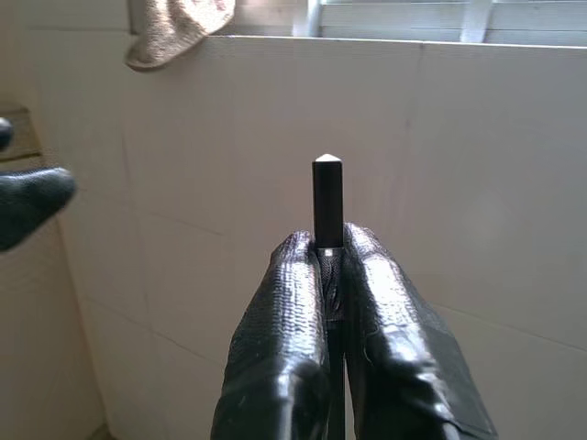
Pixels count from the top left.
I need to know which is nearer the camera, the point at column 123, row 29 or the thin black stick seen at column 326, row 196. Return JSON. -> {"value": "thin black stick seen at column 326, row 196"}
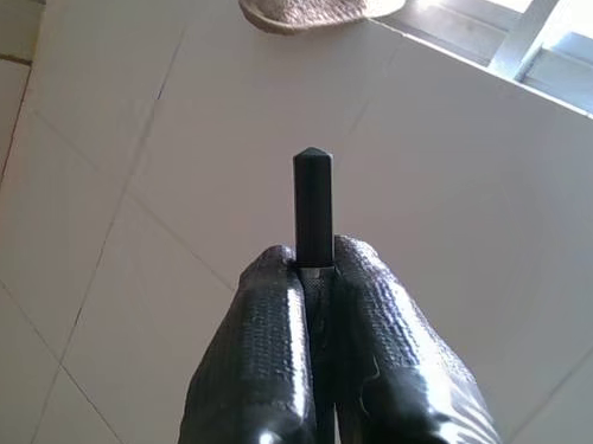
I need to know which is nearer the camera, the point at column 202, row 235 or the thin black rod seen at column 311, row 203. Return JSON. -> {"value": "thin black rod seen at column 311, row 203"}
